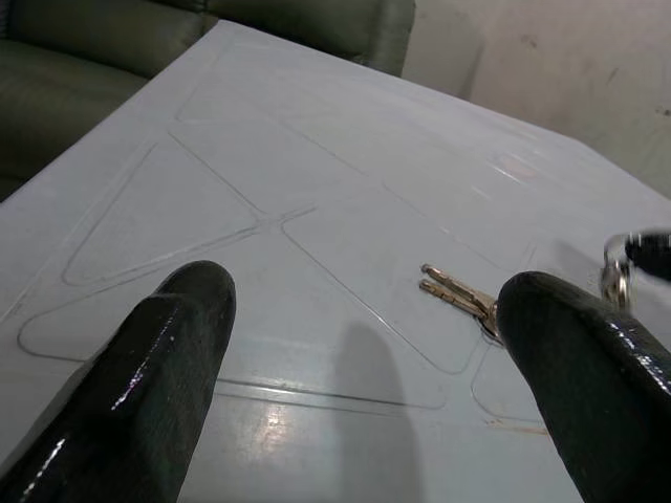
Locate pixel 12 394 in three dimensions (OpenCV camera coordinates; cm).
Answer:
(-7.8, 3.4, 10.0)

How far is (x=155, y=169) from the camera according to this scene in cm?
21.3

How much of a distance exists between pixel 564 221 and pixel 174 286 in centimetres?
36.9

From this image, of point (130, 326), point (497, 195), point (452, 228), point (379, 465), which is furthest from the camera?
point (497, 195)

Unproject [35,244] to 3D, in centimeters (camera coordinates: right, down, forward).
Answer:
(-10.4, -0.2, 14.3)

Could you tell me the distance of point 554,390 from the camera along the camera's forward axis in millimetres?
81

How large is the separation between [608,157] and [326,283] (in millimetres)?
1059

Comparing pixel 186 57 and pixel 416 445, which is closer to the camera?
pixel 416 445

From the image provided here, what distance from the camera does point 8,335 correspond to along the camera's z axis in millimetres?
113

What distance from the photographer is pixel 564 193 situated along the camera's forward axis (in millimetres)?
458

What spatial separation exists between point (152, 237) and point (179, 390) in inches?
4.48

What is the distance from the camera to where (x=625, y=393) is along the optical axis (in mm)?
64

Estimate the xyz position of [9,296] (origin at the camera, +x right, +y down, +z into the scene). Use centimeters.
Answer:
(-9.7, 1.3, 12.3)

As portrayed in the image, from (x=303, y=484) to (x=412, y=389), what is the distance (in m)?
0.055

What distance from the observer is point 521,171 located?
1.564ft

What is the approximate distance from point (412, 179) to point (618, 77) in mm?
988

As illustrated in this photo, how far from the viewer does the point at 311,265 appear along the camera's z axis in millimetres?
191

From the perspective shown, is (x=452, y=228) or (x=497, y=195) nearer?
(x=452, y=228)

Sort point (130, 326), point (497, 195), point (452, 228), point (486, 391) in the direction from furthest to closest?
point (497, 195)
point (452, 228)
point (486, 391)
point (130, 326)

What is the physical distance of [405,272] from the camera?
0.698 ft

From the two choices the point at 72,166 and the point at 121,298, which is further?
the point at 72,166

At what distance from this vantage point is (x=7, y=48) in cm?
98.2

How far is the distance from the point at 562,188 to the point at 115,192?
1.473 ft
